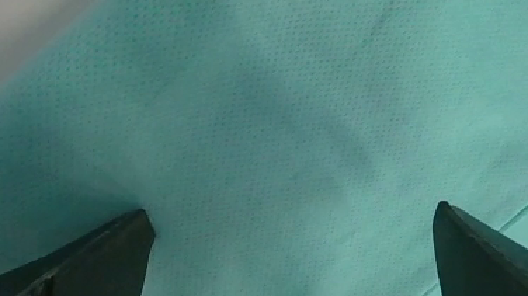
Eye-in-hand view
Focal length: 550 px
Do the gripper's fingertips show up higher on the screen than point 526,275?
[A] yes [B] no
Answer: [A]
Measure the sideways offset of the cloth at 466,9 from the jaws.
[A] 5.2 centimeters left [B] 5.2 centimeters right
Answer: [B]
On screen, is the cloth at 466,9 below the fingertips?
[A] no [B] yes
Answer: [A]
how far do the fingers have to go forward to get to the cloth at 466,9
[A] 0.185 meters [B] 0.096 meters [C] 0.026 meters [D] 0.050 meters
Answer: [D]
